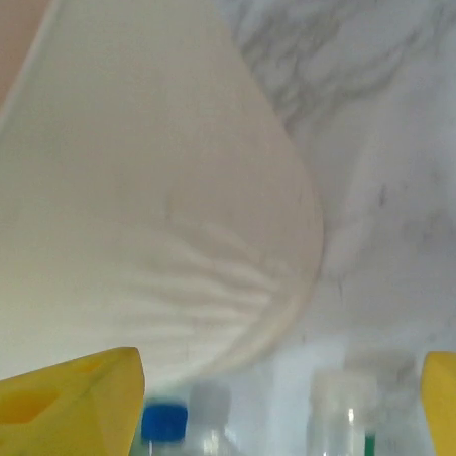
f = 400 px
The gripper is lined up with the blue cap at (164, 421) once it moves 8 centimetres to the left and 16 centimetres down.
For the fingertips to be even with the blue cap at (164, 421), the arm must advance 11 centimetres.
